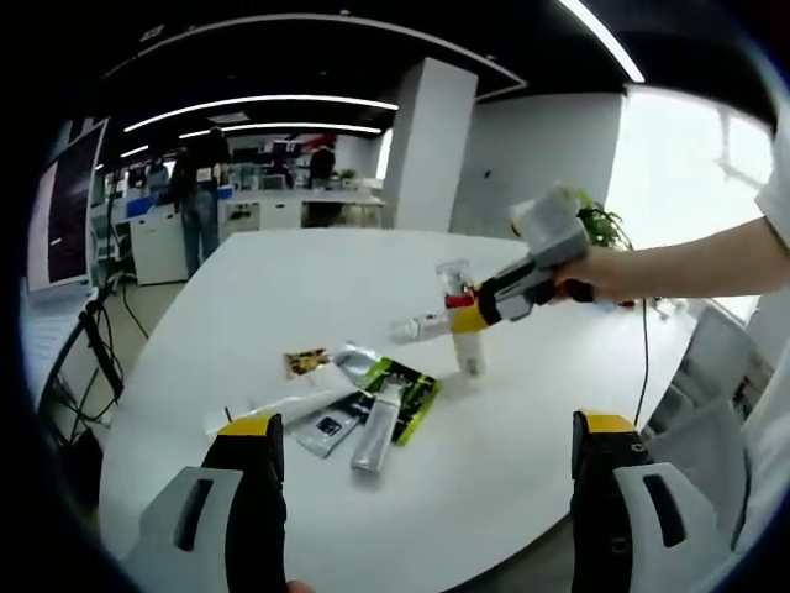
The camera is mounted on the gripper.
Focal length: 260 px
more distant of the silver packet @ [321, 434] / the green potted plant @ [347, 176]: The green potted plant.
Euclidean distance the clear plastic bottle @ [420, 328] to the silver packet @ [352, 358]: 12 centimetres.
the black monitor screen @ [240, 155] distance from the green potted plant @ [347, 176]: 242 centimetres.
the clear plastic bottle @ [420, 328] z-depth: 43 centimetres.
